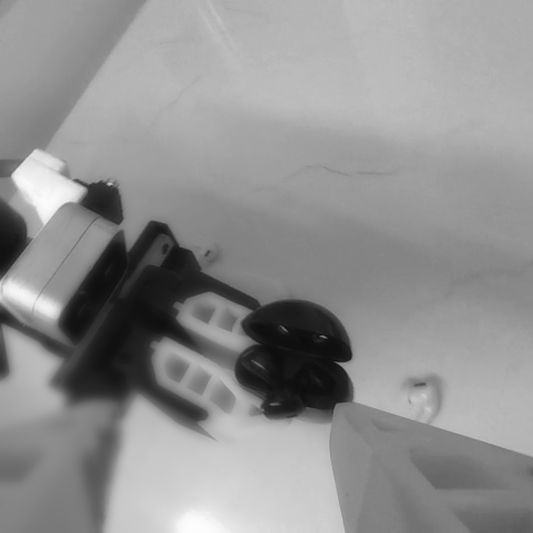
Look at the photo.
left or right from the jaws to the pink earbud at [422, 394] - Right.
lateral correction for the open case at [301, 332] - Right.
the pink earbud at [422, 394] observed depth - 26 centimetres.
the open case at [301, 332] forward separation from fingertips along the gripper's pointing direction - 7 centimetres.
